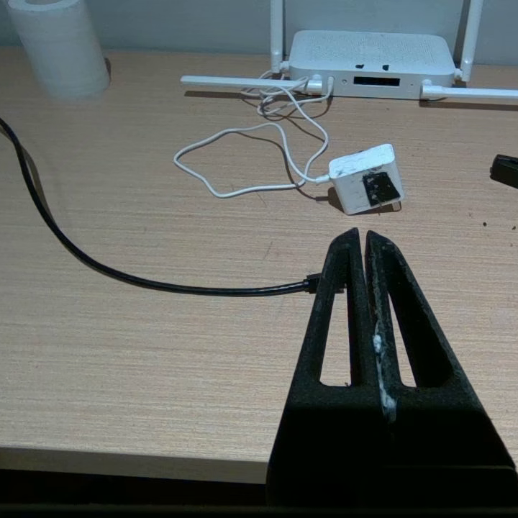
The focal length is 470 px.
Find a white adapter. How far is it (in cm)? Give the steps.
Pixel: (365, 177)
Endpoints: (335, 188), (398, 170)
Span in the image = sqrt((398 - 335)^2 + (188 - 170)^2) = 66 px
Physical span ≈ 5.9 cm
Distance from the camera = focal length * physical span / span in the image = 470 * 5.9 / 66 = 42.0 cm
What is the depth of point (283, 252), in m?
0.413
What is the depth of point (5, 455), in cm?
29.6
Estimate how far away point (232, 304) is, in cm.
37.0
